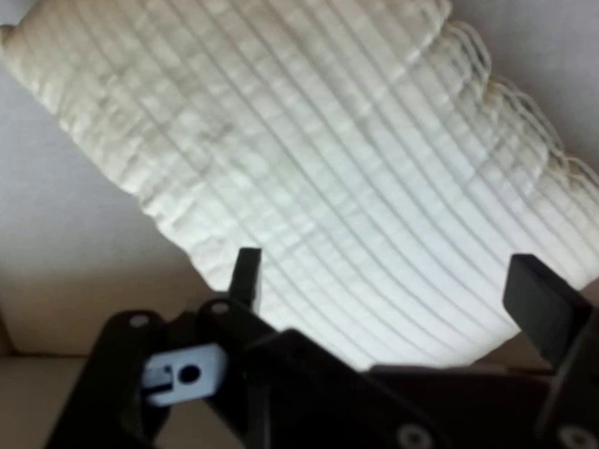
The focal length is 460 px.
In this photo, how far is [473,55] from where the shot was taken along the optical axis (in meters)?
0.27

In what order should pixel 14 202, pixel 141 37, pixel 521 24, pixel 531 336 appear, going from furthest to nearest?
pixel 14 202, pixel 521 24, pixel 141 37, pixel 531 336

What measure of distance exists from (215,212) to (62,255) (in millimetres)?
279

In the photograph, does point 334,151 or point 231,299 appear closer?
point 231,299

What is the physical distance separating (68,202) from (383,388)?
0.45 metres

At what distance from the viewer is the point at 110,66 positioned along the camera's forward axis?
268 millimetres

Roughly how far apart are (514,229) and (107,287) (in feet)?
1.30

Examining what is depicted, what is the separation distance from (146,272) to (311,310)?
0.770 feet

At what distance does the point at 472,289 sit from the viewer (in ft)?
0.98

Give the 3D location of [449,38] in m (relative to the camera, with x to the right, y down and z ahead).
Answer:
(0.083, -0.103, 0.256)

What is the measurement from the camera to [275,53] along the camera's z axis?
0.827ft

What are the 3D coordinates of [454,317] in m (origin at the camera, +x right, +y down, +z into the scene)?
(0.103, 0.062, 0.306)

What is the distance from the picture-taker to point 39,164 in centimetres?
44.2

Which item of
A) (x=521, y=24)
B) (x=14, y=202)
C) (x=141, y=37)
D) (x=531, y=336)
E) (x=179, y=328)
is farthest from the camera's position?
(x=14, y=202)

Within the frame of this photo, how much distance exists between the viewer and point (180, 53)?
10.17 inches

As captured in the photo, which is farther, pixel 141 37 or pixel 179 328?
pixel 141 37

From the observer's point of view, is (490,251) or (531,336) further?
(490,251)

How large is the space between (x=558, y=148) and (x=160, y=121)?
0.26 metres

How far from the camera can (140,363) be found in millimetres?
93

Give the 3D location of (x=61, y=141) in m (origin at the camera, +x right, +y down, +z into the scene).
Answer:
(-0.226, -0.079, 0.430)

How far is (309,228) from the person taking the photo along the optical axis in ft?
0.93

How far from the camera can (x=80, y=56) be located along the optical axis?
10.67 inches

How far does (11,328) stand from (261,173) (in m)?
0.43
